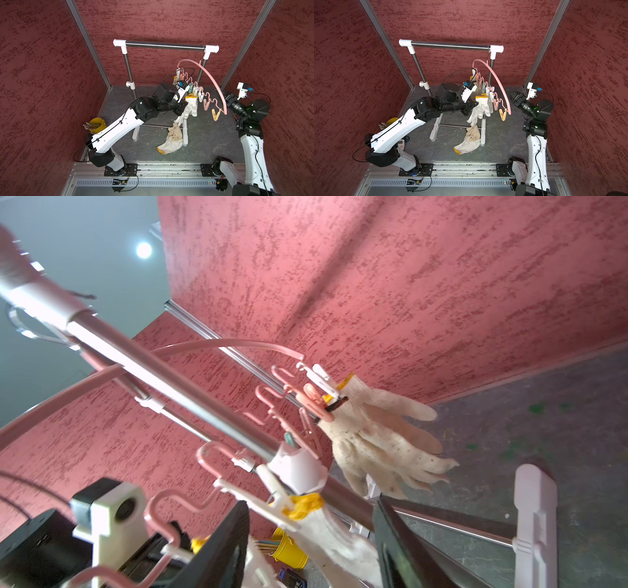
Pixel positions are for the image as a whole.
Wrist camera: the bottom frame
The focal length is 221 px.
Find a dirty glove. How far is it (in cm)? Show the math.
Position in the image: (378, 440)
Endpoints: (335, 458), (435, 410)
Size in pixels = √((435 - 335)² + (458 - 410)²) = 111 px
True size ≈ 15.7 cm
Depth = focal length · true size / size in pixels = 221 · 15.7 / 111 = 31.3 cm
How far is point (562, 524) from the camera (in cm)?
32.0
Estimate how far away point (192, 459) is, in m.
0.818
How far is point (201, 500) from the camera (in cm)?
79.4
